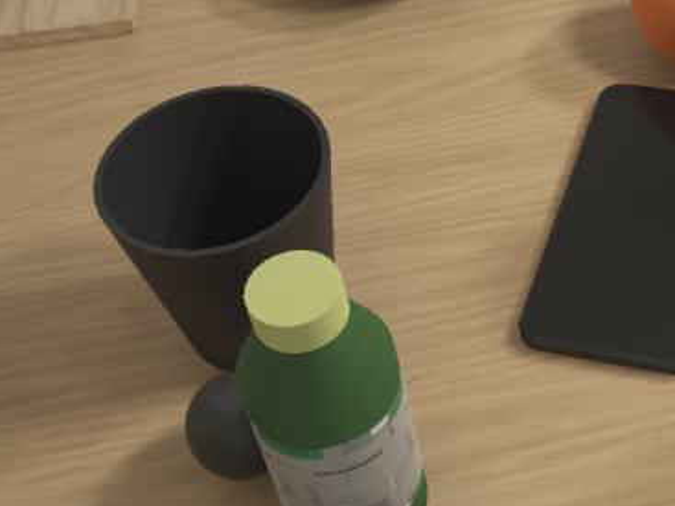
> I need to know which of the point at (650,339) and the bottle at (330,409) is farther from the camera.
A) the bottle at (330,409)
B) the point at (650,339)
B) the point at (650,339)
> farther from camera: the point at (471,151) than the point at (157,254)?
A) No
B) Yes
B) Yes
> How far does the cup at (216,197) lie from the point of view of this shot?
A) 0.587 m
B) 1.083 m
A) 0.587 m
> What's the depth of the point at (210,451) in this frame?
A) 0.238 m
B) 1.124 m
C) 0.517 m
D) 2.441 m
C) 0.517 m
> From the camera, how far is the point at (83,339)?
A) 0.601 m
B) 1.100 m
A) 0.601 m
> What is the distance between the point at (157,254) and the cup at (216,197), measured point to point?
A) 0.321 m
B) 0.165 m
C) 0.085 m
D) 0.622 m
C) 0.085 m
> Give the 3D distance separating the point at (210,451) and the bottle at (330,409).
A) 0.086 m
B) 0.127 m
A) 0.086 m
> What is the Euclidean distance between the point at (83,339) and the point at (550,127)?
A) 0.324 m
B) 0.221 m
B) 0.221 m
